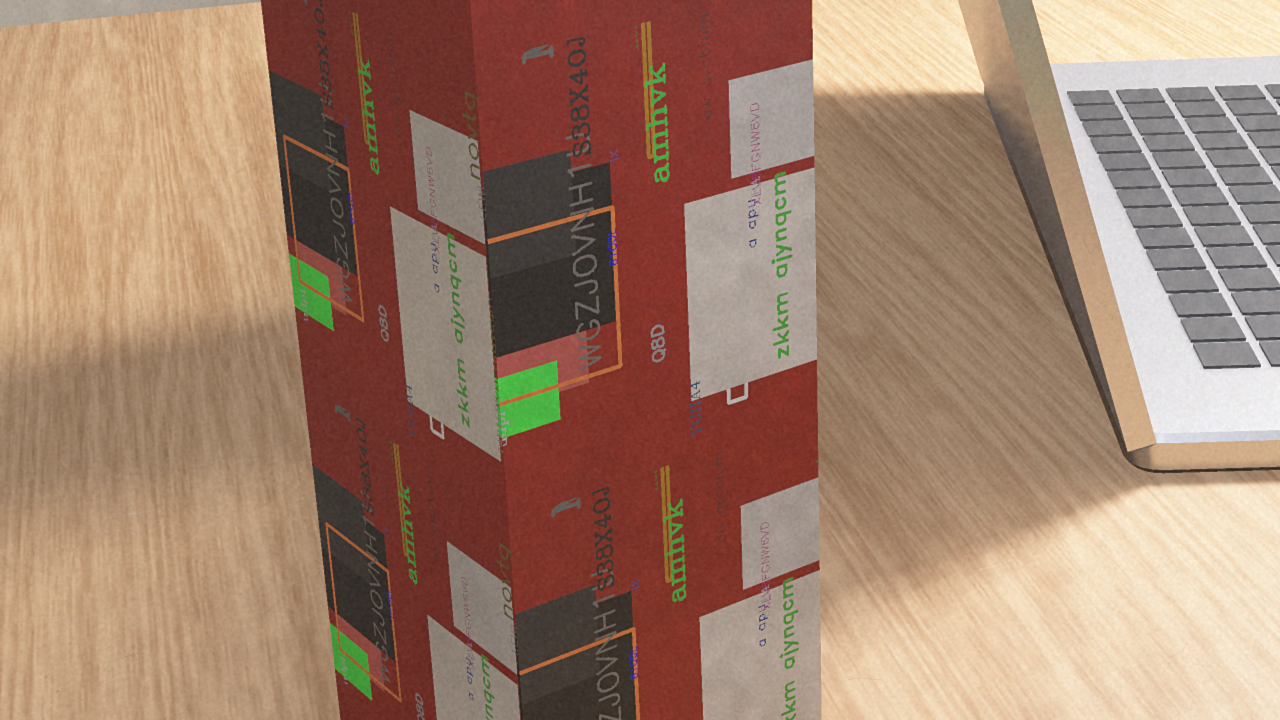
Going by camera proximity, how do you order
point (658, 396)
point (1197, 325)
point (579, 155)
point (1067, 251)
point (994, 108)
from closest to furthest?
point (579, 155)
point (658, 396)
point (1067, 251)
point (1197, 325)
point (994, 108)

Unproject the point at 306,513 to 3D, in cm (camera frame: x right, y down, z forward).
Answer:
(-9.0, 4.1, 62.6)

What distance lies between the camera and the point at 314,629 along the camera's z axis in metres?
0.569

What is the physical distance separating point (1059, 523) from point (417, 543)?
9.24 inches

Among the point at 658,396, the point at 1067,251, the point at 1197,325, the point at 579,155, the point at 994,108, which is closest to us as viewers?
the point at 579,155

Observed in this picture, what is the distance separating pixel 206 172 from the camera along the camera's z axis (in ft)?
2.931

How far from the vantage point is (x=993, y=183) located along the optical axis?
0.844m

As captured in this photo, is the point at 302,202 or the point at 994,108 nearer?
the point at 302,202

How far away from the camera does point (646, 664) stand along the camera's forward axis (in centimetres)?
41.8

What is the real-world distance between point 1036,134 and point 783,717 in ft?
0.670

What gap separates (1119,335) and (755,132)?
0.792 ft

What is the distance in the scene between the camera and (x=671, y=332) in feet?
1.302

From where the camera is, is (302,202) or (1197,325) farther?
(1197,325)

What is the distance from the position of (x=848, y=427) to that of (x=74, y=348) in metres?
0.253

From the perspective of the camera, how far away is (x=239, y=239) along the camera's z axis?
2.702 feet

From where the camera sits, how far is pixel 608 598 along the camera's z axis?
40.7cm

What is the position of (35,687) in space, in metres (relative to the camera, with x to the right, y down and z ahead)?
(-0.143, 0.078, 0.549)

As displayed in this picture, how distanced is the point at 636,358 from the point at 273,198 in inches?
19.34

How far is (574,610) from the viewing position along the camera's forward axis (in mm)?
404

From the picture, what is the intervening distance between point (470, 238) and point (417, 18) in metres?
0.036

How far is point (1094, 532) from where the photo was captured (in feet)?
1.960

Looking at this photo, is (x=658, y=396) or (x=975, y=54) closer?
(x=658, y=396)

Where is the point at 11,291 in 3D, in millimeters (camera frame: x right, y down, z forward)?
(-213, -23, 787)
